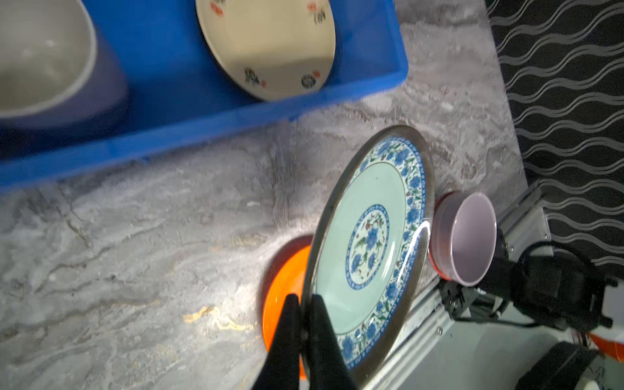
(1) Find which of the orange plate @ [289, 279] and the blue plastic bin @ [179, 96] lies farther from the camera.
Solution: The orange plate.
